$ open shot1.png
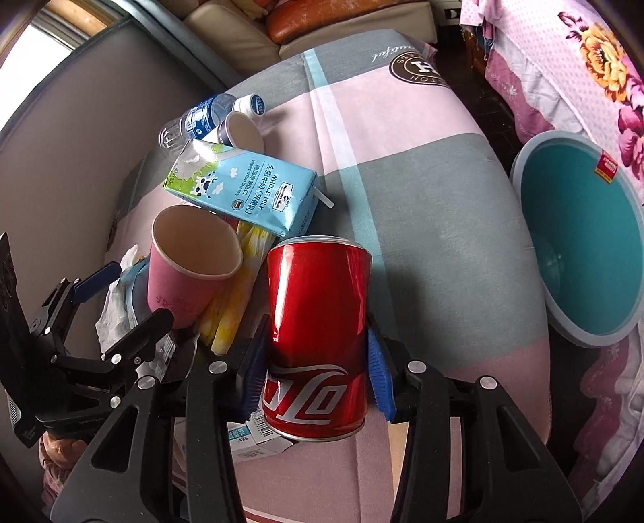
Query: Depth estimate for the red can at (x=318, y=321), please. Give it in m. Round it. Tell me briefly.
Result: 0.10 metres.
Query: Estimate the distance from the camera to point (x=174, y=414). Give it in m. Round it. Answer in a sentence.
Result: It's about 0.06 metres away.
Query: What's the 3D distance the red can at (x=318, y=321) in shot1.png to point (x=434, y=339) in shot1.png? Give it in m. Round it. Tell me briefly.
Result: Roughly 0.08 metres in a straight line.
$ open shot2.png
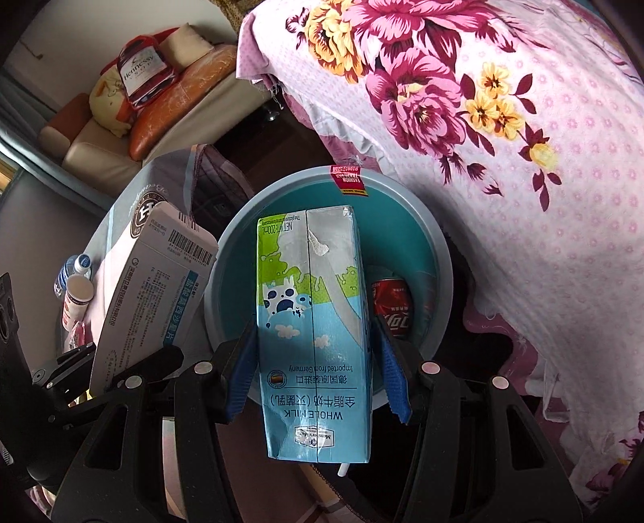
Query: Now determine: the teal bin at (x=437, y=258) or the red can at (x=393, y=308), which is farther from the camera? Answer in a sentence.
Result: The red can lies farther out.
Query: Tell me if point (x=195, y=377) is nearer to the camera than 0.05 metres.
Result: no
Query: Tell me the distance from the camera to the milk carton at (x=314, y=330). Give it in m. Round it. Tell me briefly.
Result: About 0.10 metres.
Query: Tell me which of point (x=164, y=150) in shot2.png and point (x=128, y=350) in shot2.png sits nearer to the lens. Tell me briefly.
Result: Point (x=128, y=350) in shot2.png, I think.
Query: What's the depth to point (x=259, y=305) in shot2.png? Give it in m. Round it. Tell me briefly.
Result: Roughly 0.11 metres.
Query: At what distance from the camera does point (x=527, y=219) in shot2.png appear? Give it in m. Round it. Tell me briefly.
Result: 0.13 metres.
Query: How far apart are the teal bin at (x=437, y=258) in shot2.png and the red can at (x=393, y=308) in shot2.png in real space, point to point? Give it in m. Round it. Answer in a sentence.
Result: The distance is about 0.21 metres.
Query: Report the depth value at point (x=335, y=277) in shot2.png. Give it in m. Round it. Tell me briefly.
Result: About 0.11 metres from the camera.
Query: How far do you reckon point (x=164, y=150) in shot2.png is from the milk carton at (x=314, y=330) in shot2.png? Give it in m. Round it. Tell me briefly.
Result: approx 1.06 metres
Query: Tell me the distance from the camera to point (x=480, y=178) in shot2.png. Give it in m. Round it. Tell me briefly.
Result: Estimated at 0.16 metres.
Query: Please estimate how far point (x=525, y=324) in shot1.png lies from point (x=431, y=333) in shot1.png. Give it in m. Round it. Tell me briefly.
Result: Close to 0.06 metres.
